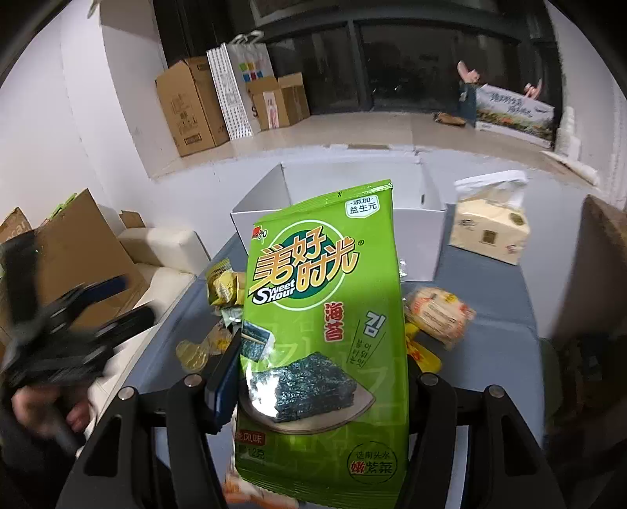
the point at column 452, row 122 camera distance (cm): 53
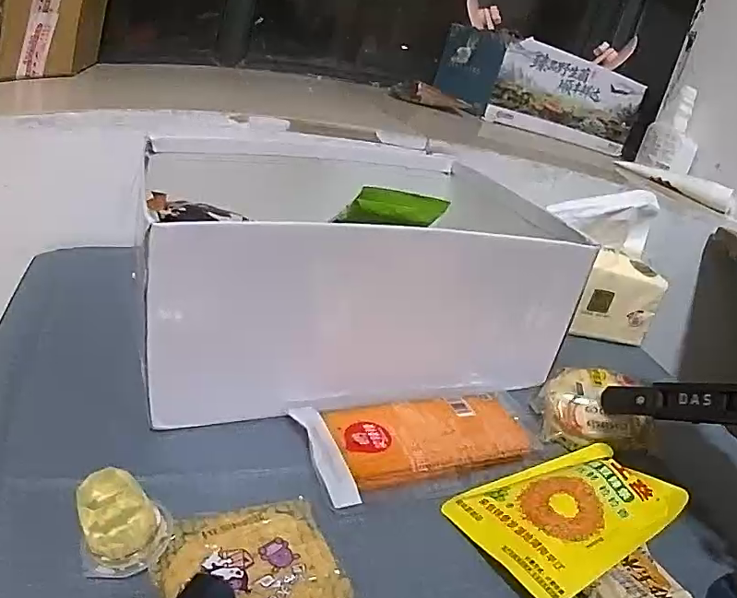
the point at column 181, row 25 camera distance (cm): 91
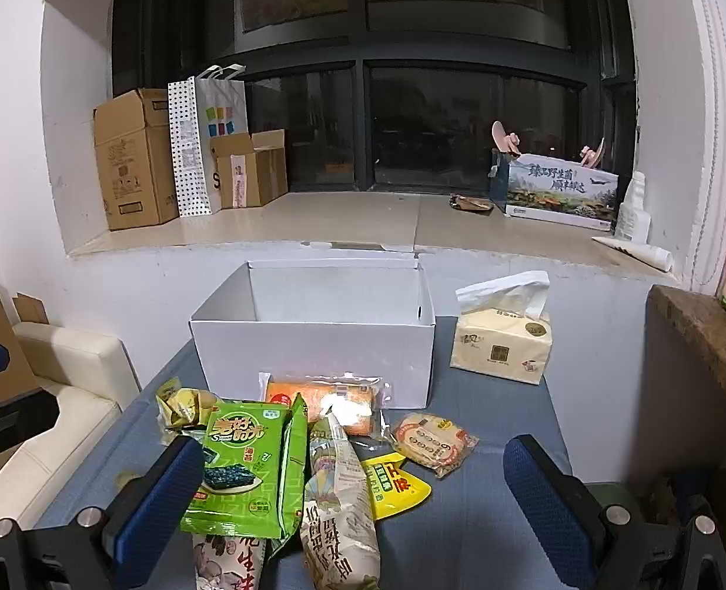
the point at column 631, row 302 camera distance (cm): 55
